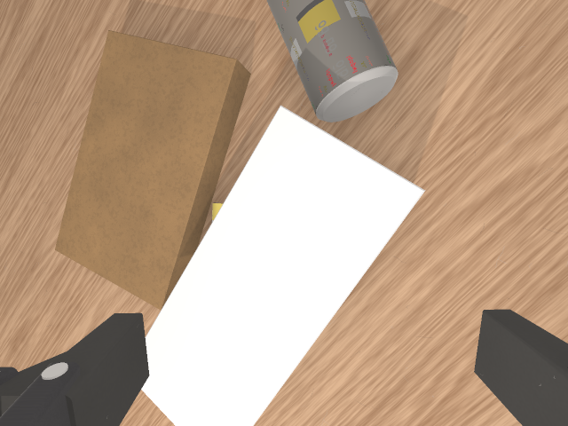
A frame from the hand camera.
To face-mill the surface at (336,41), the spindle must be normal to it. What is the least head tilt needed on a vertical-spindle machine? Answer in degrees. 2°
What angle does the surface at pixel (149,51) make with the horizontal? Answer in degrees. 0°
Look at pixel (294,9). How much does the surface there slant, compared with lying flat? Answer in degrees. 29°
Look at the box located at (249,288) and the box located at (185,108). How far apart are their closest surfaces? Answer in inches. 1 inch
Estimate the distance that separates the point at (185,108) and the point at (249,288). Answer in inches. 7 inches
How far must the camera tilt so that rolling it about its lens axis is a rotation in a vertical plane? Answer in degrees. 72°
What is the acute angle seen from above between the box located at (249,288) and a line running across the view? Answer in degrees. 56°
